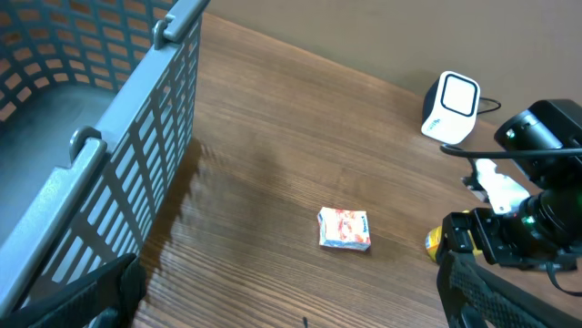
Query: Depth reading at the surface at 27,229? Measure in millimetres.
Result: 118
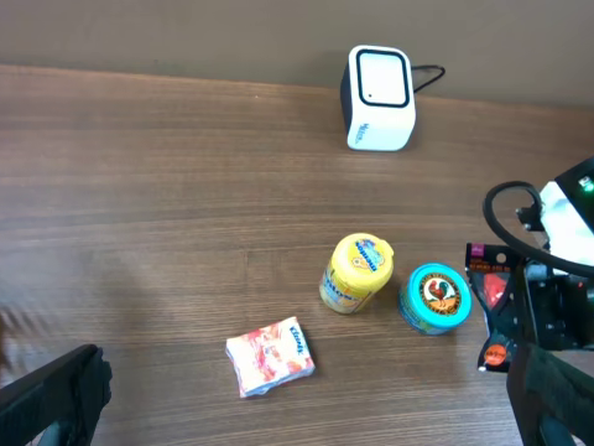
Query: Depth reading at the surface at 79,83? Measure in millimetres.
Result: 548
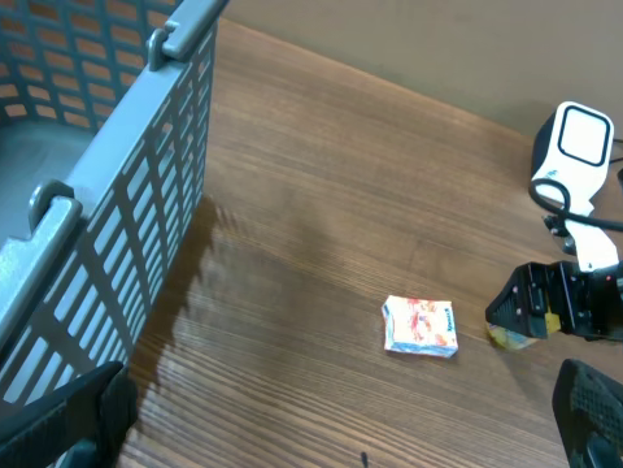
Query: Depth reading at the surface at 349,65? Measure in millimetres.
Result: 688
